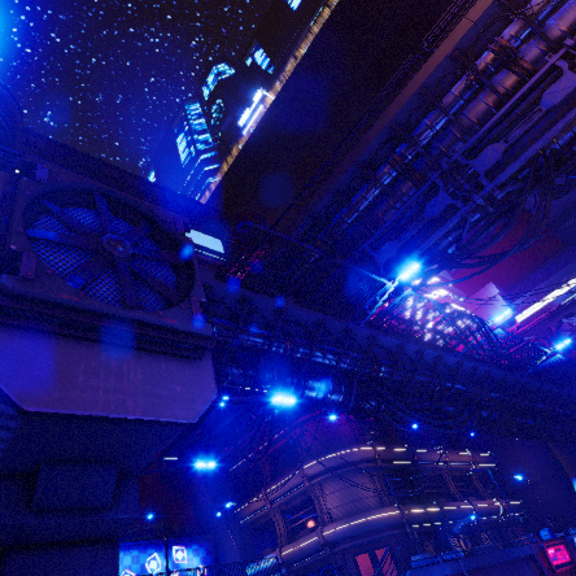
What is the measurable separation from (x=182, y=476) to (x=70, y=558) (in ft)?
78.2

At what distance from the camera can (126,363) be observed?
790 centimetres

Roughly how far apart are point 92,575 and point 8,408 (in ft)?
13.2

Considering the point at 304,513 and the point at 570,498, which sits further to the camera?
the point at 570,498

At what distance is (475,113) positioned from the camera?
1749cm

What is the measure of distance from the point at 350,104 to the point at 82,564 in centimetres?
7482

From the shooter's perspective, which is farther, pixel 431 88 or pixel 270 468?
pixel 270 468

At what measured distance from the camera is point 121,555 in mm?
22701

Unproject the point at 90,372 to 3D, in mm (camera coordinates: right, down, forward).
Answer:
(-3673, 1577, 7246)

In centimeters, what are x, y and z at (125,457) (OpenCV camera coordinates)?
(-351, 364, 838)

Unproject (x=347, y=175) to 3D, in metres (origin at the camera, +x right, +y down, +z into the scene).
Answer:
(2.50, -4.94, 19.18)

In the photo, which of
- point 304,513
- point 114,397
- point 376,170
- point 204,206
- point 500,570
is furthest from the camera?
point 204,206

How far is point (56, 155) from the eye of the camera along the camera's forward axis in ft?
136

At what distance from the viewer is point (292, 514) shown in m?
32.9

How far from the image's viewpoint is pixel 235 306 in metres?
13.6

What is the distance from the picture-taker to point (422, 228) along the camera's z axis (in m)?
18.4

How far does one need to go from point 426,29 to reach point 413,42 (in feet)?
7.04

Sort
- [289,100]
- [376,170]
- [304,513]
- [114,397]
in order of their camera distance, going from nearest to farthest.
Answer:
[114,397] < [376,170] < [304,513] < [289,100]

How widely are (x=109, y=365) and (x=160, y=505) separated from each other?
79.1 feet

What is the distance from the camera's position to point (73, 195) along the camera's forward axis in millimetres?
9309

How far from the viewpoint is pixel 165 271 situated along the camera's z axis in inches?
388

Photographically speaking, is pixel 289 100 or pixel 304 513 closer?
pixel 304 513

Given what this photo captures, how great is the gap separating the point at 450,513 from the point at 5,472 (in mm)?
34492
